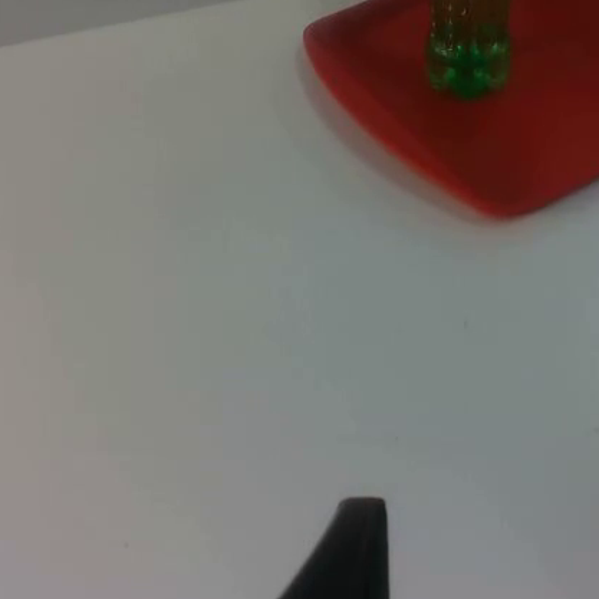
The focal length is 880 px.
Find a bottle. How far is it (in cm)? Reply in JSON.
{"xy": [469, 48], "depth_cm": 60.9}
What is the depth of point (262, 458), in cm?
45.4
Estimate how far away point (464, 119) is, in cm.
62.2
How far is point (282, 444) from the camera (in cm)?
45.9
